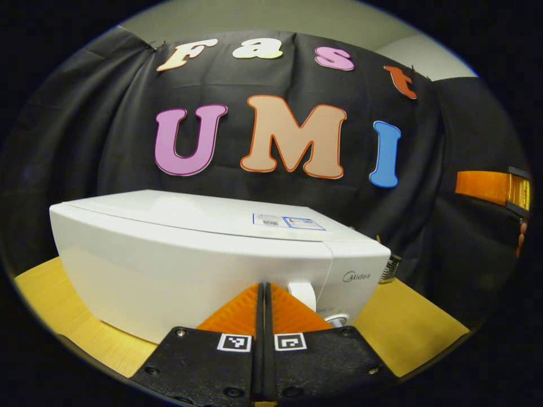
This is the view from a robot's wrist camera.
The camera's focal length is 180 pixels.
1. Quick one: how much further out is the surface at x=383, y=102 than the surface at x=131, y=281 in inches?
16.6 inches
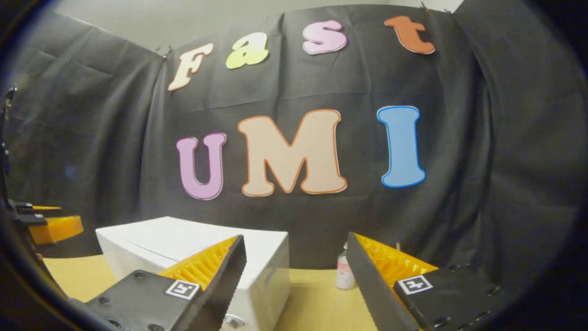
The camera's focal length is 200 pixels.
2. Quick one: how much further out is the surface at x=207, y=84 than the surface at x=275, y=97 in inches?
4.2 inches
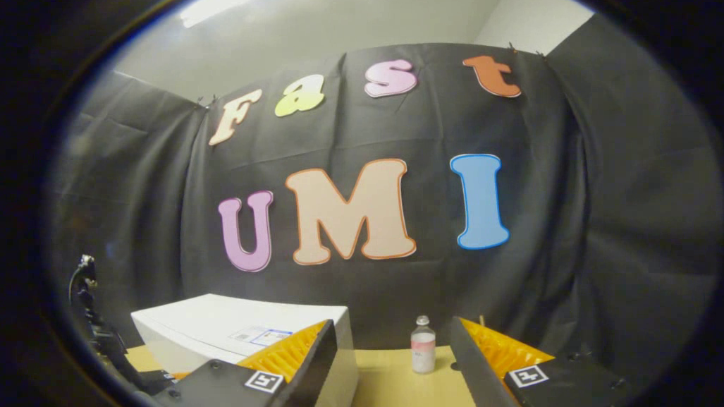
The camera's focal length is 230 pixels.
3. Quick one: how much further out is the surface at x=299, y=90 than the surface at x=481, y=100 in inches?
8.1 inches
